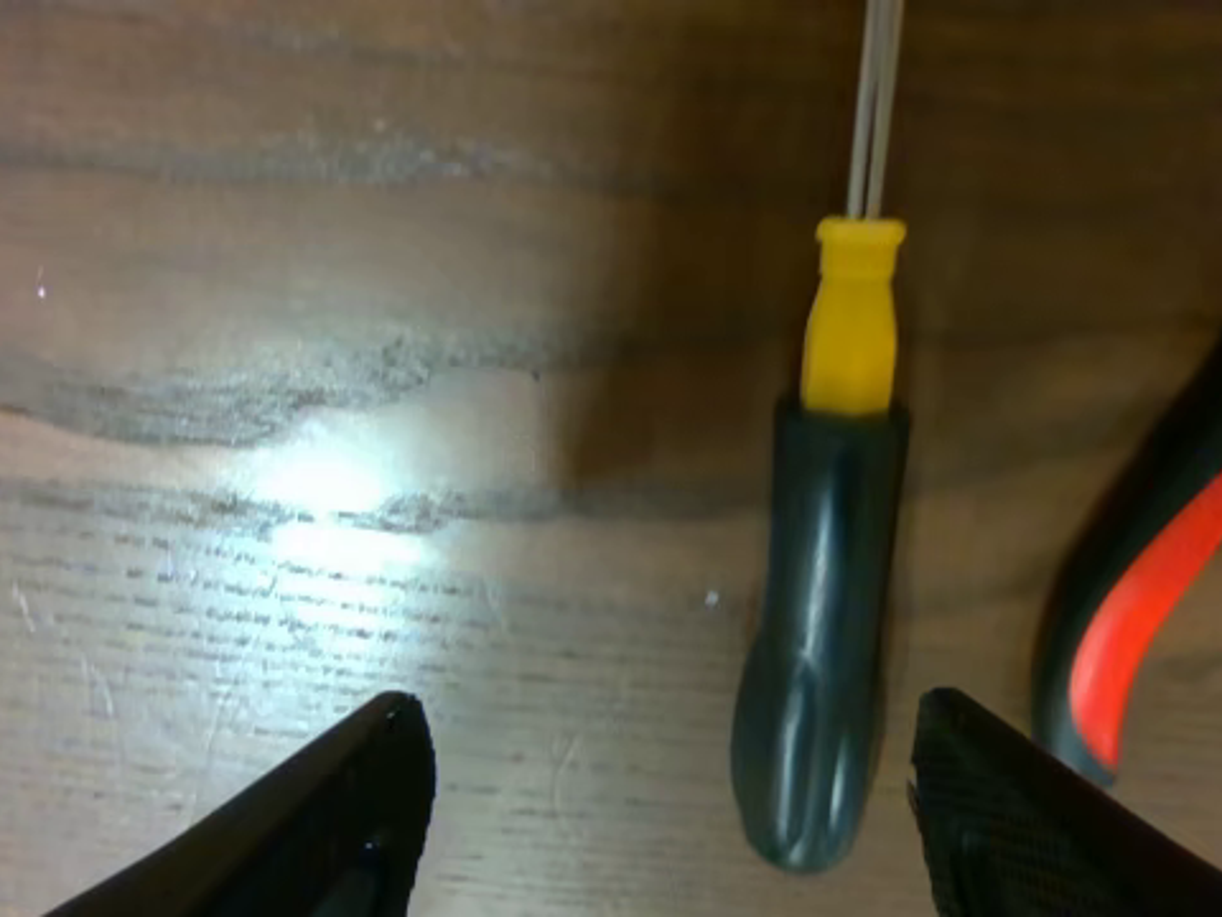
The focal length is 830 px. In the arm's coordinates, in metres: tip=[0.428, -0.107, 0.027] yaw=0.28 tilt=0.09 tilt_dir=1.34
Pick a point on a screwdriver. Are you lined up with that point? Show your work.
Screwdriver: pixel (831, 612)
Going straight down, the gripper lands at: (647, 595)
Gap right in the image ≈ 0.025 m
Gap up in the image ≈ 0.006 m (measured in the arm's xy plane; from this camera angle, the point appears below the landing spot)
Image right, in the arm's axes = (cos(yaw), sin(yaw)) = (cos(0.28), sin(0.28)) = (0.961, 0.276)
Image up, in the arm's axes = (-sin(yaw), cos(yaw)) = (-0.276, 0.961)
Move = gap right · image right + gap up · image up = 0.025 · (0.961, 0.276) + 0.006 · (-0.276, 0.961) = (0.022, 0.013) m
New position = tip + move = (0.428, -0.107) + (0.022, 0.013) = (0.450, -0.094) m
Length of the move = √(0.022² + 0.013²) = 0.026 m
Lined up (within 0.02 m)? 0.026 ≥ 0.02, so no
